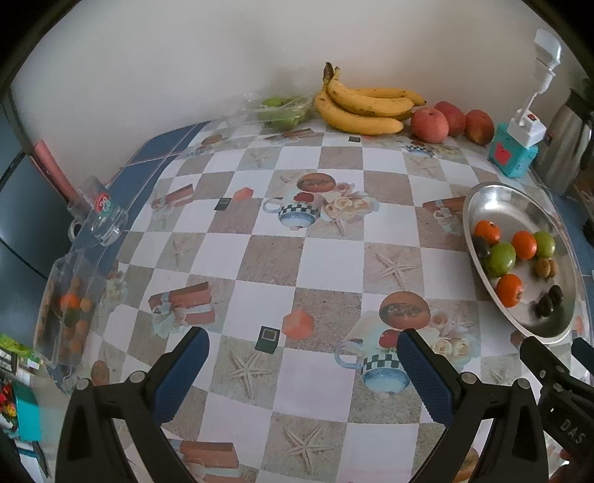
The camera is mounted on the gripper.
Question: Range to the surface at [463, 300], in inches? Number only.
Answer: 7.5

Question: I want to know how far the surface at [264, 233] is from the camera. I need it in inches. Number only.
Answer: 10.4

Question: Which is nearest the camera out of the surface at [337, 262] and the surface at [433, 315]?
Answer: surface at [433, 315]

Question: what depth is the surface at [463, 262] at
I need it in inches. Number only.
Answer: 8.3

Question: How far away does the surface at [215, 284] sit from the point where this was shot, in inches? Number only.
Answer: 9.4

Question: If you measured straight from the surface at [215, 284] to the surface at [433, 315] with a ruler, what would you get, in inches? Number only.
Answer: 9.0

Question: how far away is the surface at [471, 343] from the camera in this shot
I need it in inches. Number only.
Answer: 6.6

